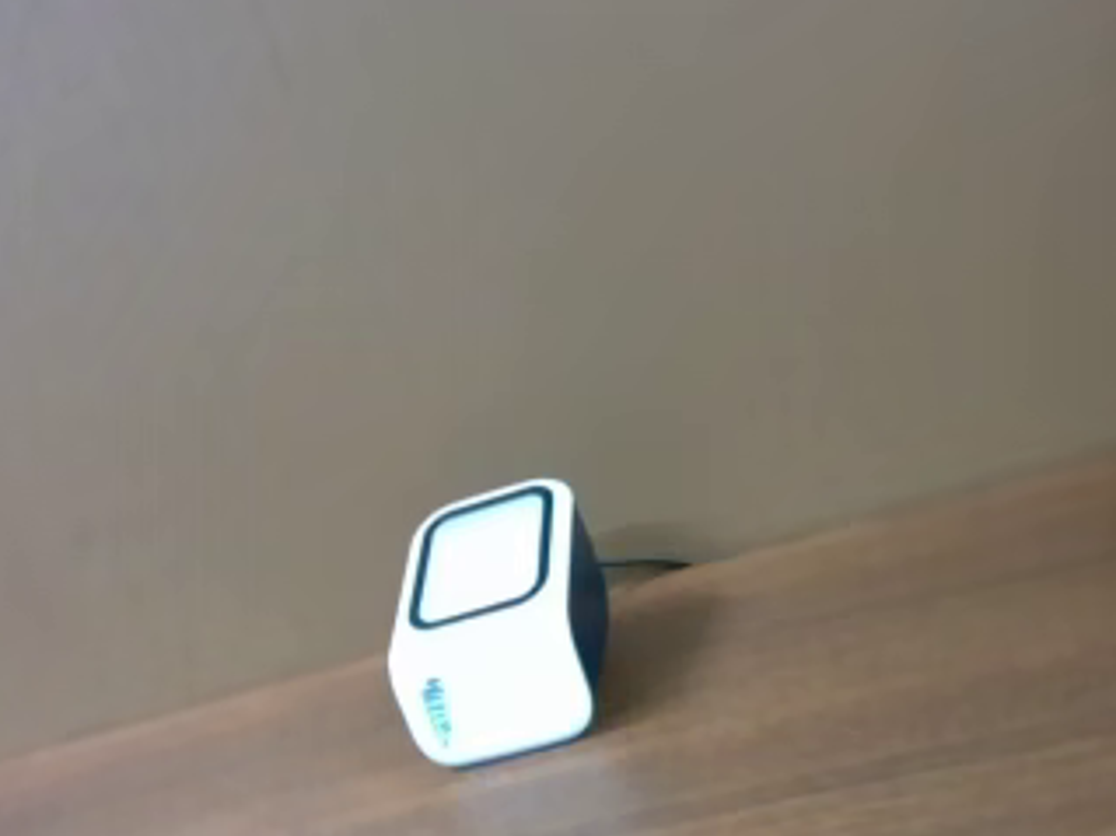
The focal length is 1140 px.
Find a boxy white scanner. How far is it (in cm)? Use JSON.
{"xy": [502, 610], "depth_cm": 50.8}
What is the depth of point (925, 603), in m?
0.53
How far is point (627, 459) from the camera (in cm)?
62.4
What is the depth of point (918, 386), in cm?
59.8
